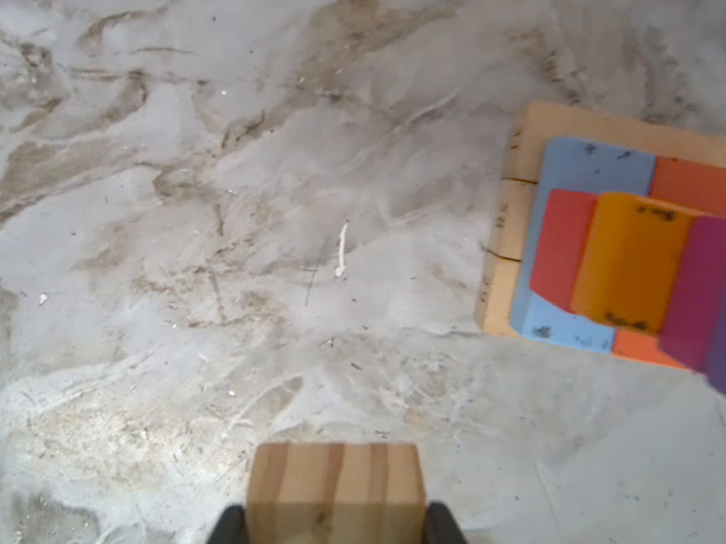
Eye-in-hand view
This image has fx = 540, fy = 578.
### how long is the thing, the orange block at <638, 235>
[millimetres] Roughly is fine. Return JSON.
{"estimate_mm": 28}

